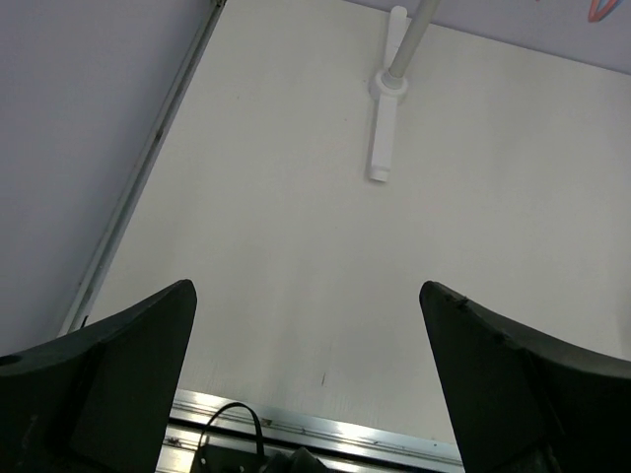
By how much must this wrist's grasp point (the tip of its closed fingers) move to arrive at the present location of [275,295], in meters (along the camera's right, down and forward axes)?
(-0.050, 0.049, 0.330)

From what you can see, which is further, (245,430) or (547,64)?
(547,64)

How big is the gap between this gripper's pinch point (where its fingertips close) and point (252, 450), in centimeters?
33.3

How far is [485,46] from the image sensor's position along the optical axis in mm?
712

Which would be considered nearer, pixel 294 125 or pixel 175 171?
pixel 175 171

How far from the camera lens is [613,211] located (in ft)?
1.963

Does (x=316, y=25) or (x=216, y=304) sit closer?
(x=216, y=304)

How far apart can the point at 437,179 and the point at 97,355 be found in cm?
56.1

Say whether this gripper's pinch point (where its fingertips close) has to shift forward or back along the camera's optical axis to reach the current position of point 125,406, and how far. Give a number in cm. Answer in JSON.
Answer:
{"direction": "back", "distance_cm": 5.7}

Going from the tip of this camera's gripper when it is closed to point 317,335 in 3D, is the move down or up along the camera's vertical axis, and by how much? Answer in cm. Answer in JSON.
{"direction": "down", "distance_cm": 9.7}

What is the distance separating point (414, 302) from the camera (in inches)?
19.62

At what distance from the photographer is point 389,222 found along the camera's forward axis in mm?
540

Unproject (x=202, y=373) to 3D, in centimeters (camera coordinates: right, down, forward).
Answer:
(-13.0, 15.2, 43.5)

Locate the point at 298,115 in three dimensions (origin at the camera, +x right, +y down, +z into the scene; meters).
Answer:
(-0.029, -0.192, 0.593)

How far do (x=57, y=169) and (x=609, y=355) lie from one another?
0.708 metres

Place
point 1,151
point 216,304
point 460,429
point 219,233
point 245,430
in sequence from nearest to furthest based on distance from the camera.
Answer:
point 460,429 → point 1,151 → point 245,430 → point 216,304 → point 219,233

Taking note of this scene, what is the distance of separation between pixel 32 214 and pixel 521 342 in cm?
44.6

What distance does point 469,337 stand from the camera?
10.5cm

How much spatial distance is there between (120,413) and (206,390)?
1.217 ft

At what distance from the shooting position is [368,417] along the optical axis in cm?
43.8

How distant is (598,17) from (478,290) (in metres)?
0.547

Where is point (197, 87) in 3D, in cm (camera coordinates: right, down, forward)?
(-18.5, -23.7, 59.2)

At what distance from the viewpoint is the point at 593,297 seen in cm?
53.5

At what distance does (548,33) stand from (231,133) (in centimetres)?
61.2

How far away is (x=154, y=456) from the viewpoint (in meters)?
0.109

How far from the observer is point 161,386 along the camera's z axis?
4.41 inches

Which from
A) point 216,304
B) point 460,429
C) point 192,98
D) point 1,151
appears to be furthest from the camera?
point 192,98
